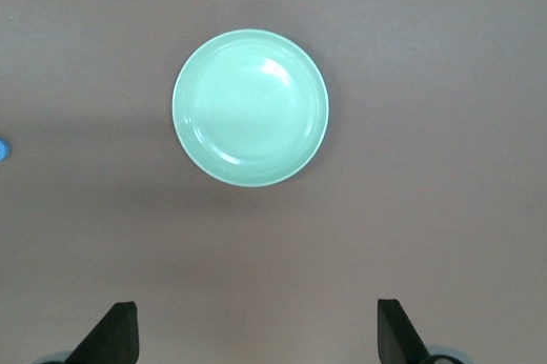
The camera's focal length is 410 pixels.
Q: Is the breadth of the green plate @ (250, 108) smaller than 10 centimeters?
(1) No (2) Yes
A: 1
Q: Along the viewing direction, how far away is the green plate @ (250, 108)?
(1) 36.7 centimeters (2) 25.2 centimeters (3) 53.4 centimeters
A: 3
